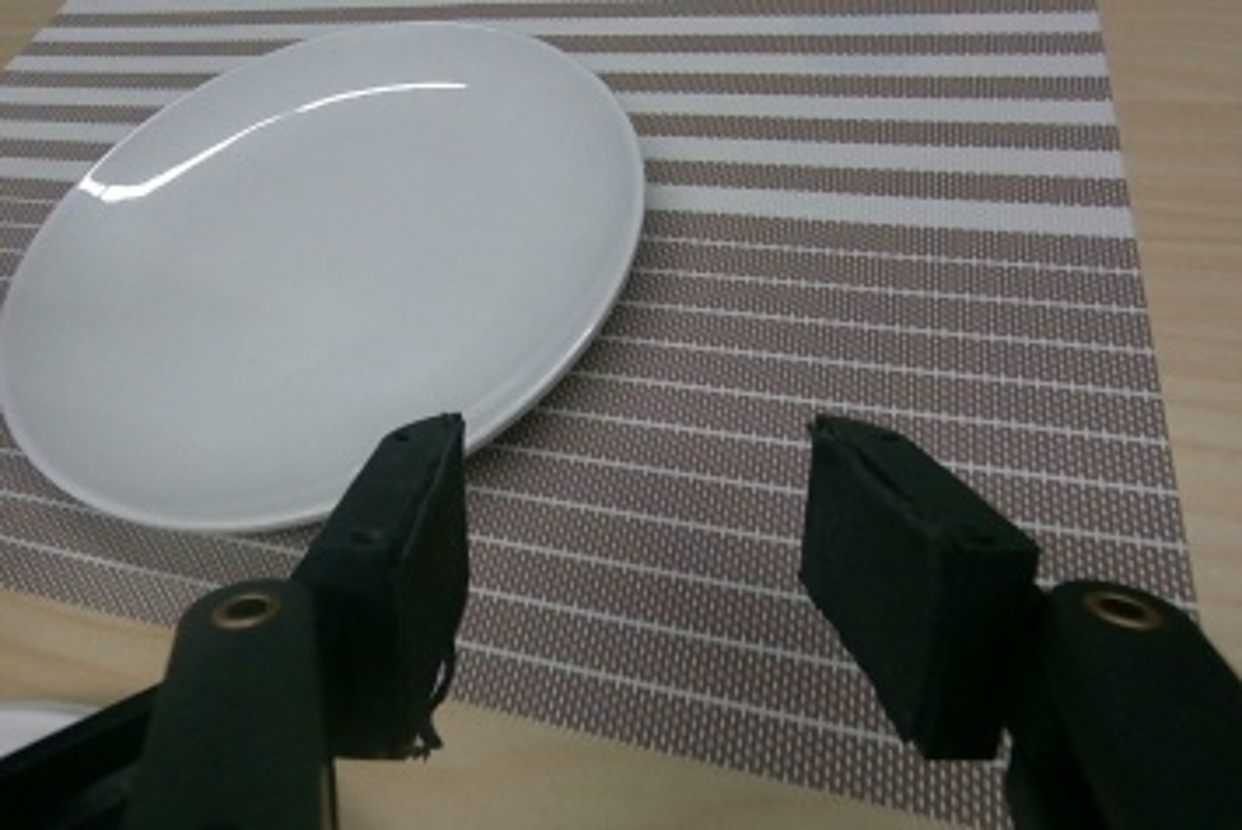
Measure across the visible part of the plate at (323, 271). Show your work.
Real span: about 19.5 cm
Opposite edges: (4, 416), (632, 133)
Span in the image = sqrt((632 - 4)^2 + (416 - 133)^2) = 689 px
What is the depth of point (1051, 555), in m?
0.162
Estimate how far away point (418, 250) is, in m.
0.239
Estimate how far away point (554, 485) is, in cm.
19.1
